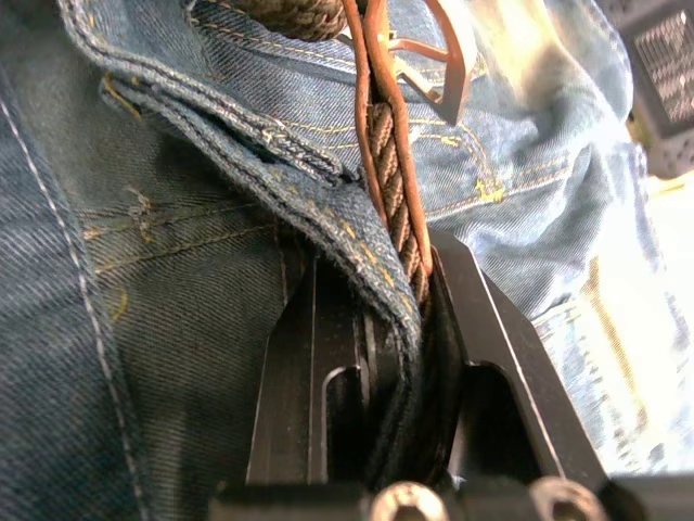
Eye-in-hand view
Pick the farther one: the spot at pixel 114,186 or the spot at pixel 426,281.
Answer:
the spot at pixel 114,186
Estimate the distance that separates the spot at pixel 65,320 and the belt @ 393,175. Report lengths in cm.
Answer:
7.0cm
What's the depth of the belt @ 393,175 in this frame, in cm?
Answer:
7.3cm
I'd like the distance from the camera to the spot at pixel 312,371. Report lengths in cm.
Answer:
6.0cm
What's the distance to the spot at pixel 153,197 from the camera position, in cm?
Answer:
9.9cm
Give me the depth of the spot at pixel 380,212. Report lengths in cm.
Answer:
7.3cm
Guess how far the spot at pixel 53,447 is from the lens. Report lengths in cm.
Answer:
7.7cm
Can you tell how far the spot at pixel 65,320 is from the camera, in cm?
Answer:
8.4cm
